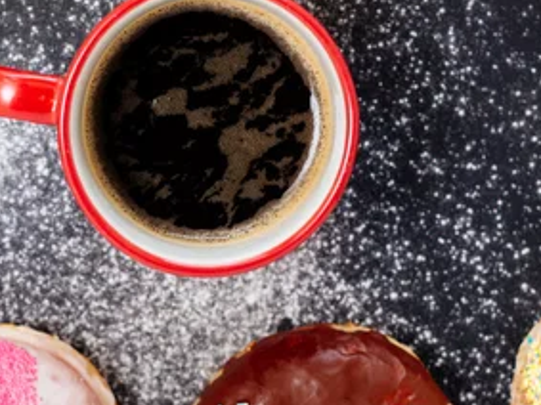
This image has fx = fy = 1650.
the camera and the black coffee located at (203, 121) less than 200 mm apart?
No
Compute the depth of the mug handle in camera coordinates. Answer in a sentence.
Measured from the camera, the mug handle is 461 mm away.
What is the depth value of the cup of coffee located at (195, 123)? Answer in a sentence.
Measured from the camera, the cup of coffee located at (195, 123) is 490 mm away.
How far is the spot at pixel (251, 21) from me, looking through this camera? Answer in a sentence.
Looking through the camera, the spot at pixel (251, 21) is about 491 mm away.
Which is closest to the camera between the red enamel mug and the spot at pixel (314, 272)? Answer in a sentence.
Of the red enamel mug and the spot at pixel (314, 272), the camera is closer to the red enamel mug.
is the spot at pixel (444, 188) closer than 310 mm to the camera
No
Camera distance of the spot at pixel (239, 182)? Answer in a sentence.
The camera sees the spot at pixel (239, 182) at a depth of 494 mm.
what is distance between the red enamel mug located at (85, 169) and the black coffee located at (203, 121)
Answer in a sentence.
The estimated distance from the black coffee located at (203, 121) to the red enamel mug located at (85, 169) is 41 mm.
